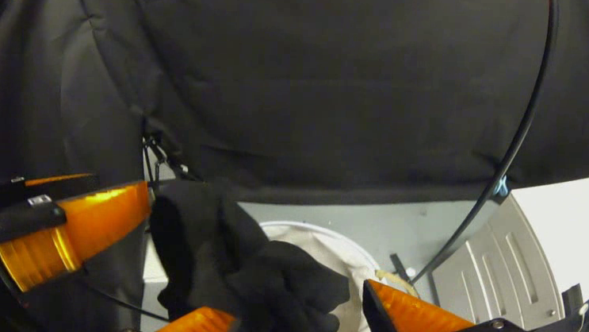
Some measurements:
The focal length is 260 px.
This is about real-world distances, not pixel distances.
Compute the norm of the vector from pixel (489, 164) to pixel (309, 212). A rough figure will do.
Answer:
93 cm
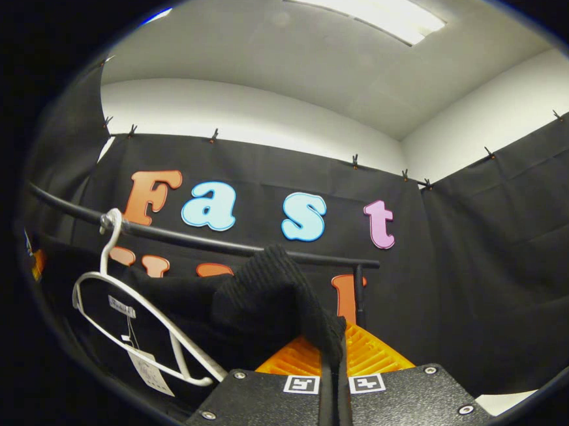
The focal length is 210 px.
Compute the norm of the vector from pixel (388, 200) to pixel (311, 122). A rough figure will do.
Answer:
121 cm
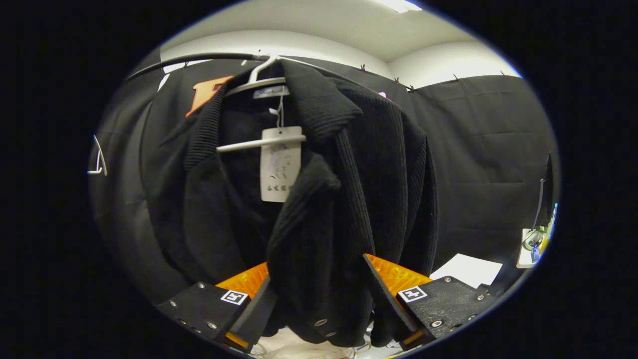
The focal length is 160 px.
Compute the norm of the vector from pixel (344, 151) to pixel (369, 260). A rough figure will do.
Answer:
10 cm
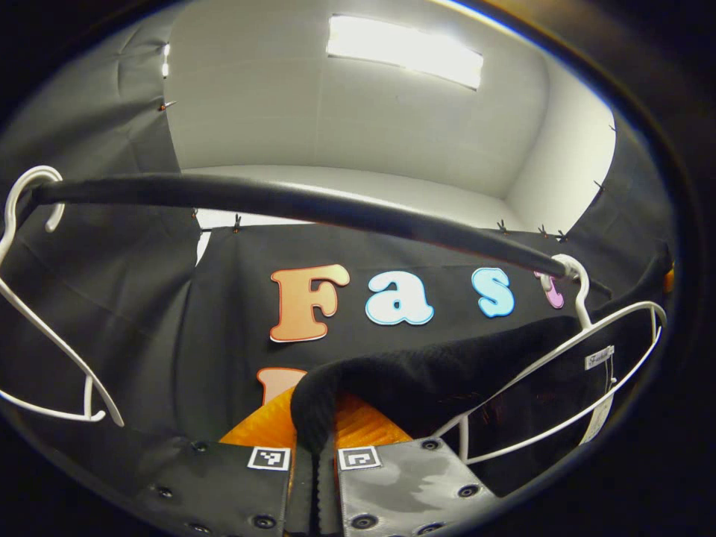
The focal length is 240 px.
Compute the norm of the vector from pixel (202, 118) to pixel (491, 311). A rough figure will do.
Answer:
224 cm
